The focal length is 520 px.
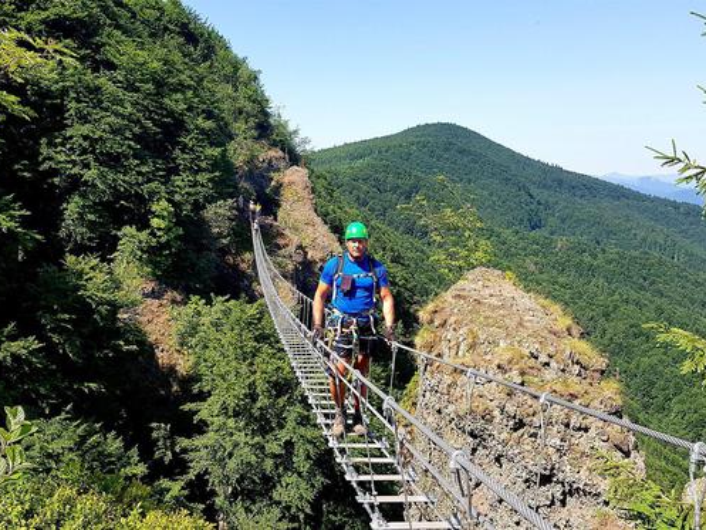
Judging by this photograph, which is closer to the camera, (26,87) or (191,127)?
(26,87)

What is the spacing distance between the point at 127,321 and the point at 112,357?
1.08m

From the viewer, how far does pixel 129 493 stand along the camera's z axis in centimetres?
969

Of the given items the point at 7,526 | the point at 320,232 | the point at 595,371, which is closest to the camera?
the point at 7,526

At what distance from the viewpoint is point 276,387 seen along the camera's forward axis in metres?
15.3

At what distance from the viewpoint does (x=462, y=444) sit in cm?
909

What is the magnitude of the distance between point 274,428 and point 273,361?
1903 millimetres

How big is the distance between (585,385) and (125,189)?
17.3 m

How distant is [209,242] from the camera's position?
23556 millimetres

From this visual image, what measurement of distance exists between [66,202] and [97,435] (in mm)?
11186

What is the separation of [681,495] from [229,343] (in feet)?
42.4

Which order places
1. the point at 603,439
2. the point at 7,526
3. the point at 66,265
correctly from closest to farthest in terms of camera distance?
the point at 7,526, the point at 603,439, the point at 66,265

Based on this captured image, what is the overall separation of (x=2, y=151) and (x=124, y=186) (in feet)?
13.1

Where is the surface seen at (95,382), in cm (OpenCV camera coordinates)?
(-629, 288, 1265)

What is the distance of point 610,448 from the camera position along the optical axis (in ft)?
25.6

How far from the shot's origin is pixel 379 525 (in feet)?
12.4

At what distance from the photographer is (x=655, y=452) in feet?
132

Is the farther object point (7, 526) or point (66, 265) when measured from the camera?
point (66, 265)

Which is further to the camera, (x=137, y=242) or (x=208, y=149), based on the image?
(x=208, y=149)

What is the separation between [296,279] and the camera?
2786 centimetres

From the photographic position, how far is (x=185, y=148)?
23500 millimetres

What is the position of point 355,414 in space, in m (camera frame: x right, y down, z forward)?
(0.03, 1.53, 5.37)

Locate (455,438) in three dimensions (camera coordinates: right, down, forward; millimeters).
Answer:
(1835, 3119, 9468)
